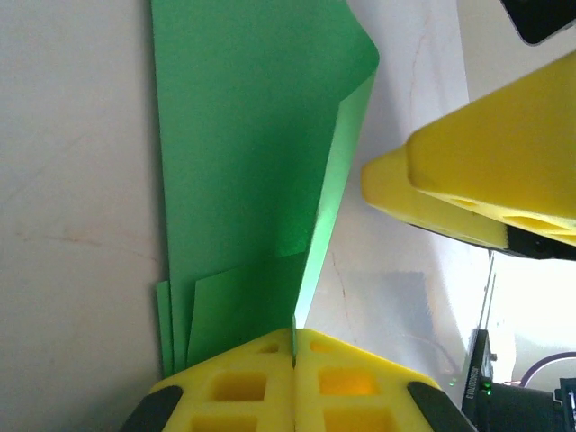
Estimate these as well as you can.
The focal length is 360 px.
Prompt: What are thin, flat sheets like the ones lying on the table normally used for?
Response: They are normally used for crafts, drawing or writing.

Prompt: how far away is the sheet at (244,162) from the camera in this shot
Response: Roughly 95mm

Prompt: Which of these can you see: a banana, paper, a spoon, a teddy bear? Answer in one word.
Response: Paper

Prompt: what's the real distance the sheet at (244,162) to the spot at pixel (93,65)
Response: Roughly 40mm

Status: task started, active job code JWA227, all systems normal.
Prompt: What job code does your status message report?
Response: The active job code is JWA227.

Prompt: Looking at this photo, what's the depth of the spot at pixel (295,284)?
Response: Roughly 102mm

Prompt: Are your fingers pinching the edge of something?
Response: Yes, they are.

